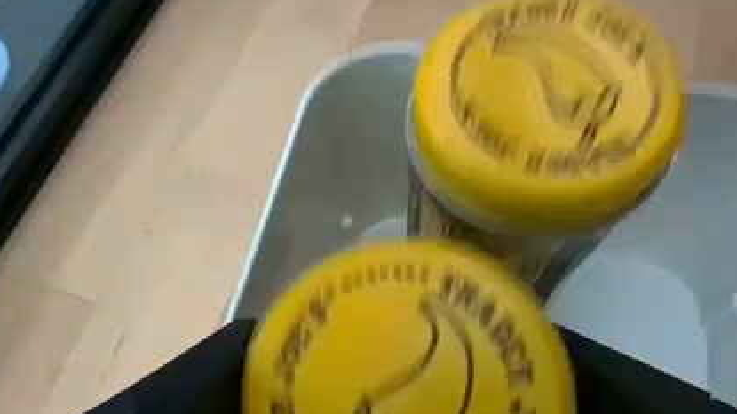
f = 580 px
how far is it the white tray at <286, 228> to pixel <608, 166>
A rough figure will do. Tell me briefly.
My estimate is 8 centimeters.
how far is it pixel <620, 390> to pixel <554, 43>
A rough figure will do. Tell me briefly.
My estimate is 7 centimeters.
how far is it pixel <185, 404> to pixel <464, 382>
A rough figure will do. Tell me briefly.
My estimate is 4 centimeters.
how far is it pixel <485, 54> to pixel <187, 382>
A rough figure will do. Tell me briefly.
My estimate is 8 centimeters.
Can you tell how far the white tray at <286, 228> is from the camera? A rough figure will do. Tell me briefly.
Depth: 14 centimeters.
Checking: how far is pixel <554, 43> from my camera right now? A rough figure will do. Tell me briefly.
About 11 centimeters from the camera.
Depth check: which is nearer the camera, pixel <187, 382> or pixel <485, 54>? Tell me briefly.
Pixel <187, 382> is nearer.
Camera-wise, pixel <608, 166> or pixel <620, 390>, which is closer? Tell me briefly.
Pixel <620, 390>, I think.
